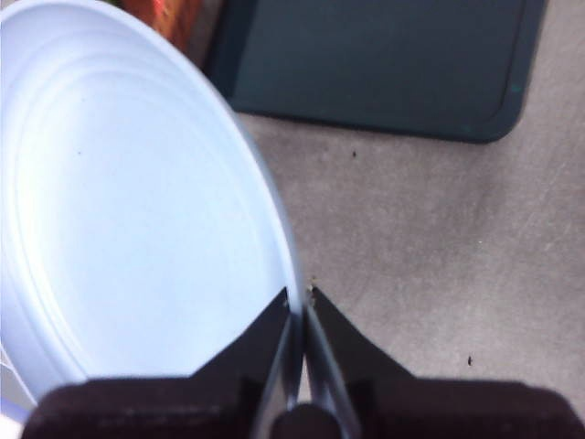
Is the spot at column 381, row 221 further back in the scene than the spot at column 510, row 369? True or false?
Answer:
true
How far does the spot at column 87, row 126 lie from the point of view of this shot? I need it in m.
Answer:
0.168 meters
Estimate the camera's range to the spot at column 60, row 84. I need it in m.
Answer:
0.164 meters
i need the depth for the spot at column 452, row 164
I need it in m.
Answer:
0.296 meters
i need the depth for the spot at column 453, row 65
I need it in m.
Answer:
0.308 meters
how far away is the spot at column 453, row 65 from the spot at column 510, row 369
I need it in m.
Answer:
0.215 meters
